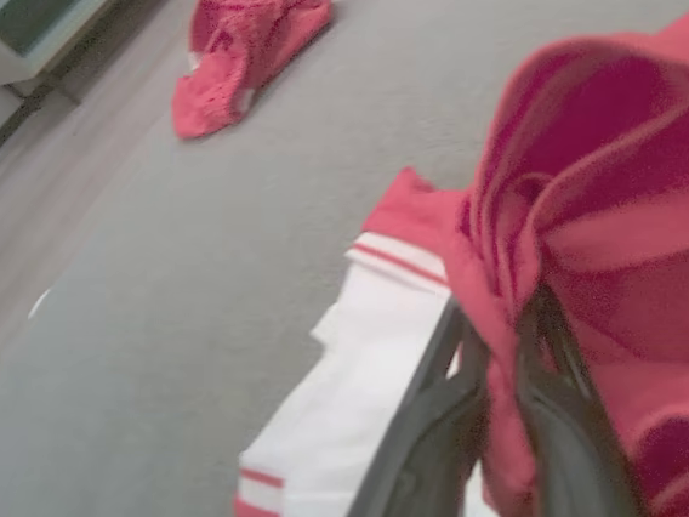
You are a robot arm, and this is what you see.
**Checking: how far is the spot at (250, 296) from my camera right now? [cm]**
around 36 cm

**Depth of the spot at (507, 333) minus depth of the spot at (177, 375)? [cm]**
around -28 cm

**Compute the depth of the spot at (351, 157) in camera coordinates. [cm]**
around 37 cm

